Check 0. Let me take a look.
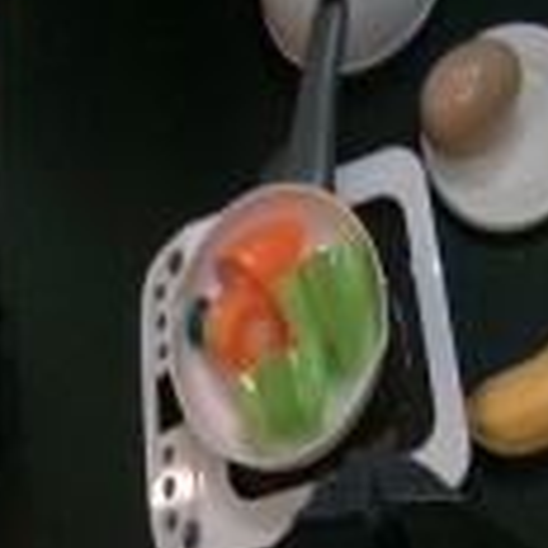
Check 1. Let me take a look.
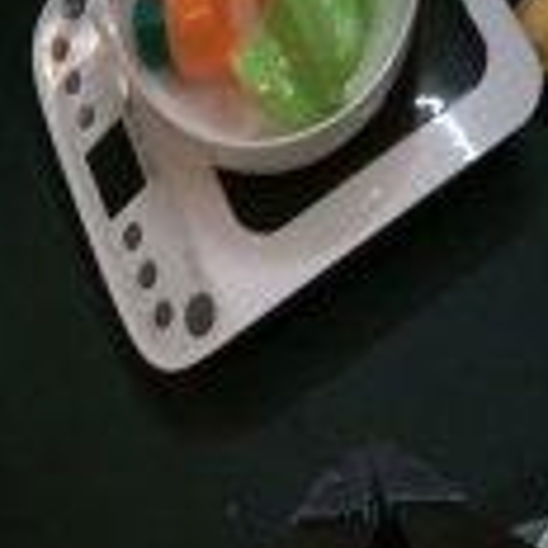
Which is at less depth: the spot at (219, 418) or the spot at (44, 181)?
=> the spot at (219, 418)
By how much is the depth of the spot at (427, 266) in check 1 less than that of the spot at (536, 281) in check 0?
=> 78 millimeters
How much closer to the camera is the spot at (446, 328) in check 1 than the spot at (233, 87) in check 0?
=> 216 millimeters
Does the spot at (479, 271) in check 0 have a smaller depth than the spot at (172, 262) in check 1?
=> nope
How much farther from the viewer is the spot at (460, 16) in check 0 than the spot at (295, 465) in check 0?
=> 94 millimeters
